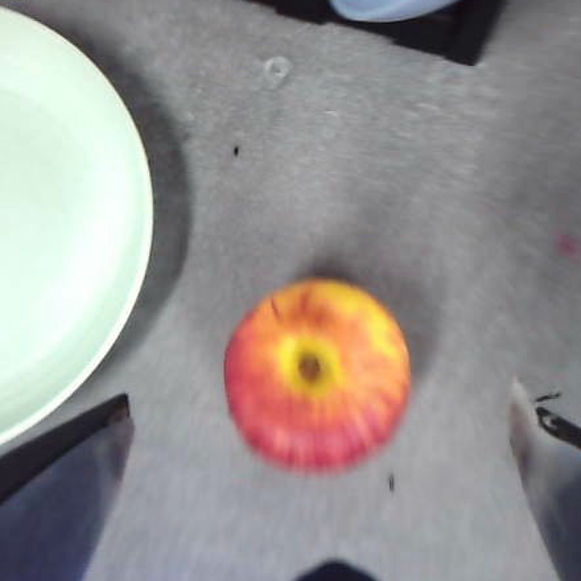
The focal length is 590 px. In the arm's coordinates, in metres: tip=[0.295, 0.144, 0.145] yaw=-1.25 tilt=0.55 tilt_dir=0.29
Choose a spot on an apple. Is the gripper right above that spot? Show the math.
Apple: at (317, 358)
Where the gripper would land: (320, 409)
Error right in the image ≈ -0.002 m
Error up in the image ≈ 0.017 m
Image right, in the arm's axes = (cos(yaw), sin(yaw)) = (cos(-1.25), sin(-1.25)) = (0.315, -0.949)
Image up, in the arm's axes = (-sin(yaw), cos(yaw)) = (0.949, 0.315)
Move = error right × image right + error up × image up = -0.002 × (0.315, -0.949) + 0.017 × (0.949, 0.315) = (0.016, 0.007) m
New position = tip + move = (0.295, 0.144) + (0.016, 0.007) = (0.311, 0.151) m
Length of the move = √(0.016² + 0.007²) = 0.017 m
Lined up (within 0.02 m)? 0.017 < 0.02, so yes
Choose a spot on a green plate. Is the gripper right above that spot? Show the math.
Green plate: at (23, 182)
Where the gripper would land: (320, 409)
Error right in the image ≈ -0.134 m
Error up in the image ≈ 0.099 m
Image right, in the arm's axes = (cos(yaw), sin(yaw)) = (cos(-1.25), sin(-1.25)) = (0.315, -0.949)
Image up, in the arm's axes = (-sin(yaw), cos(yaw)) = (0.949, 0.315)
Move = error right × image right + error up × image up = -0.134 × (0.315, -0.949) + 0.099 × (0.949, 0.315) = (0.052, 0.158) m
New position = tip + move = (0.295, 0.144) + (0.052, 0.158) = (0.347, 0.302) m
Length of the move = √(0.052² + 0.158²) = 0.166 m
Lined up (within 0.02 m)? 0.166 ≥ 0.02, so no
